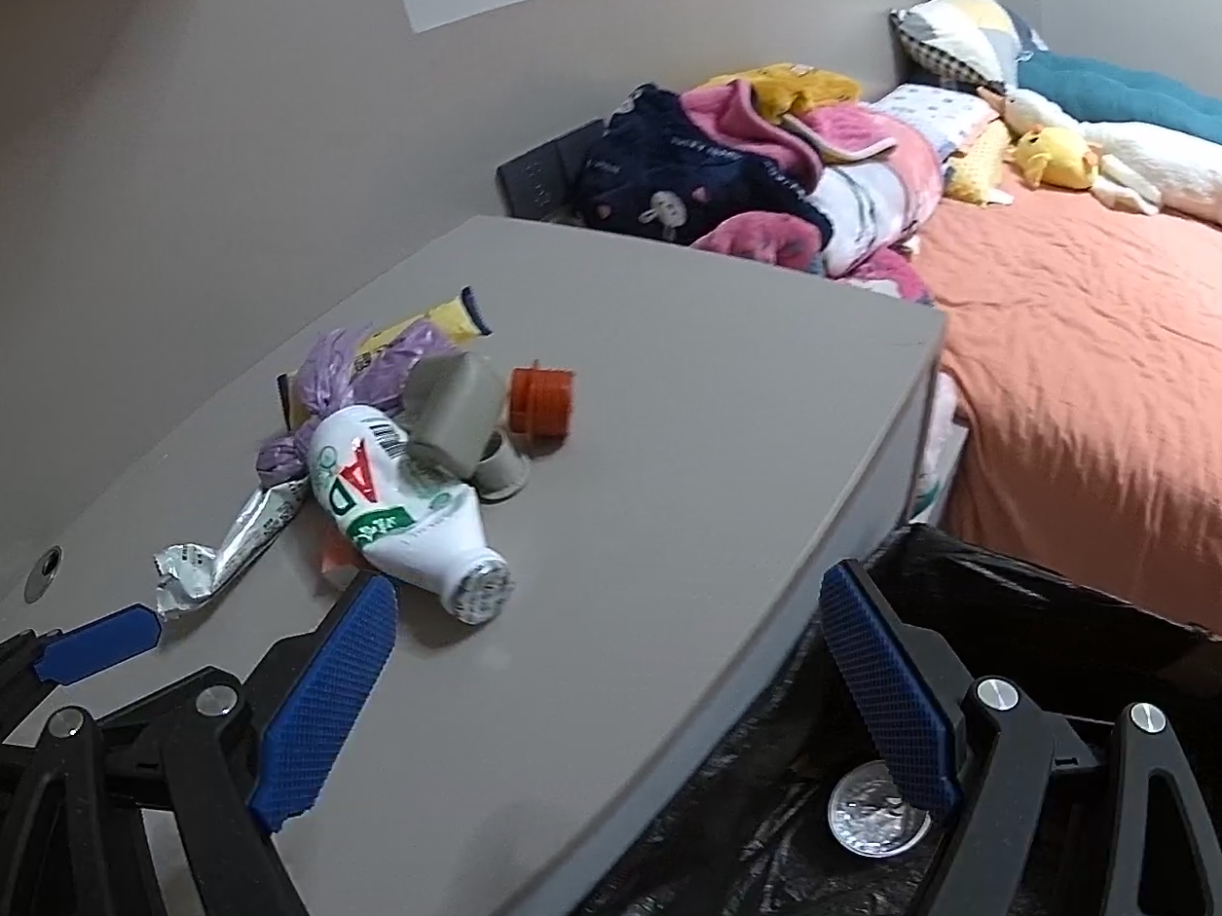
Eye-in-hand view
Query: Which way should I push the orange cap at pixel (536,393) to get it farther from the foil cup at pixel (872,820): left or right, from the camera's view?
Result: Left
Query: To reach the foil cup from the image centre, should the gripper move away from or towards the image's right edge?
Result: Towards
